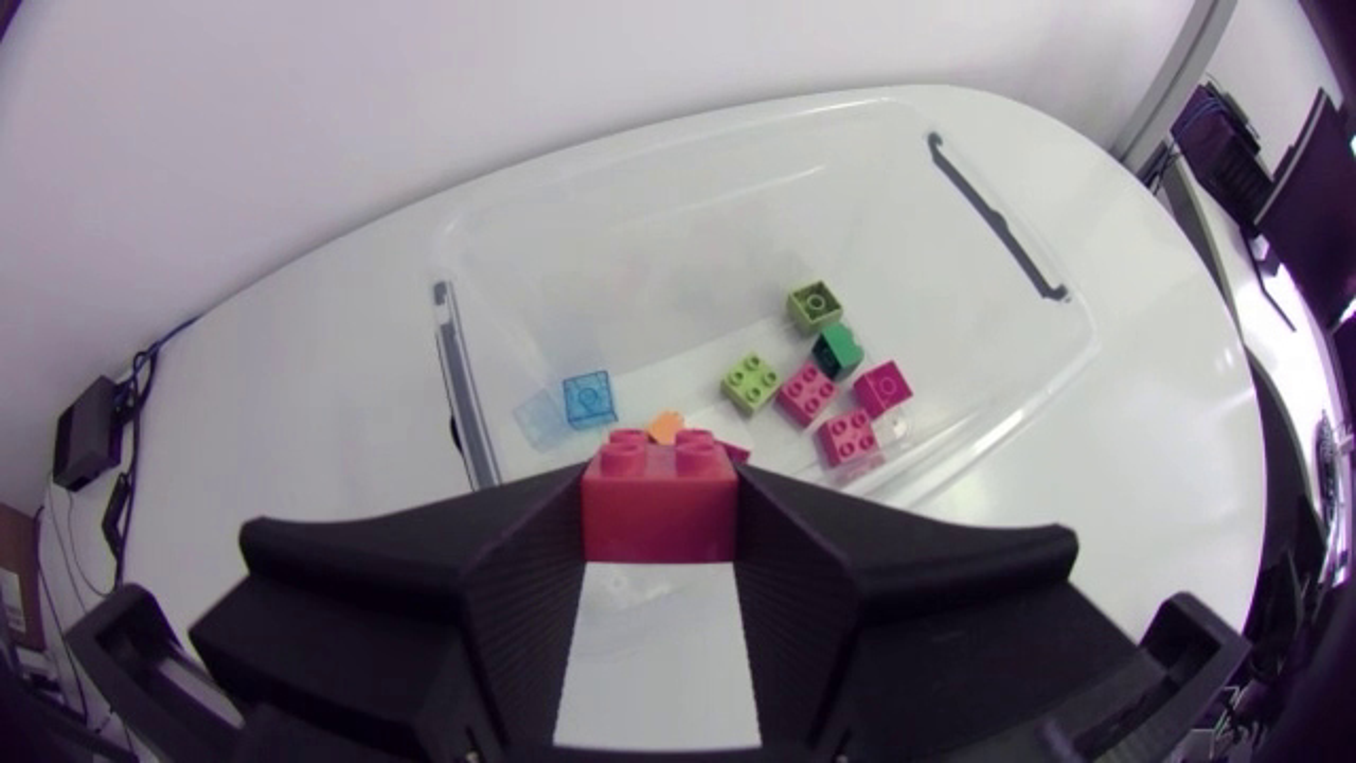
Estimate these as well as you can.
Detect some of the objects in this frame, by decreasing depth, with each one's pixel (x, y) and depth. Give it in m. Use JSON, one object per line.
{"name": "lime green toy brick", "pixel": [812, 308], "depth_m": 0.342}
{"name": "lime green toy brick", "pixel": [751, 382], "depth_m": 0.323}
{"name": "lime green toy brick", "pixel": [835, 352], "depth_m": 0.317}
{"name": "pink toy brick", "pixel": [808, 393], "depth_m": 0.315}
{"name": "pink toy brick", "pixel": [884, 386], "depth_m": 0.315}
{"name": "translucent blue toy brick", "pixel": [590, 403], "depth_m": 0.315}
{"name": "pink toy brick", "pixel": [850, 435], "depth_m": 0.303}
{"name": "orange toy brick", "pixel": [664, 429], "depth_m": 0.296}
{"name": "clear plastic bin", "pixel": [655, 259], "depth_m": 0.266}
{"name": "pink toy brick", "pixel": [643, 501], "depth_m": 0.093}

